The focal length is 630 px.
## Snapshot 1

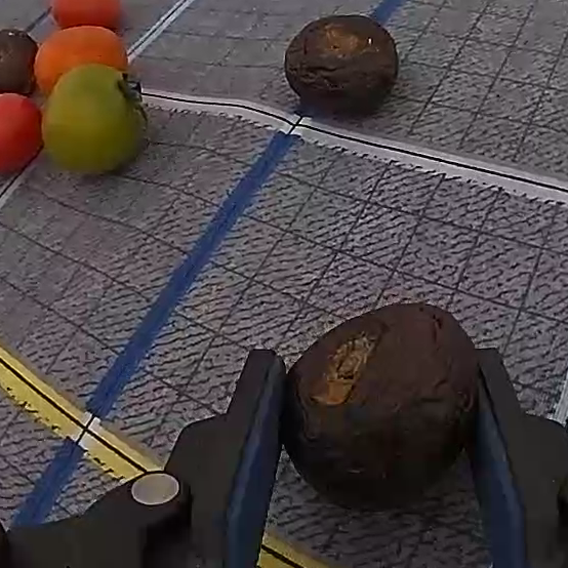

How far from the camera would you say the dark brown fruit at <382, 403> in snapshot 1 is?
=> 100 millimeters.
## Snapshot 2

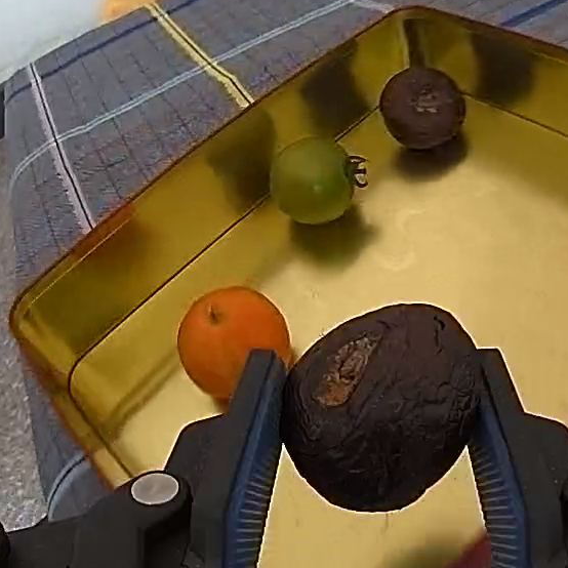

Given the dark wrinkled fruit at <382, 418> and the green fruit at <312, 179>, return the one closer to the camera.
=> The dark wrinkled fruit.
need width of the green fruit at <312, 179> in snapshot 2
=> 40 millimeters.
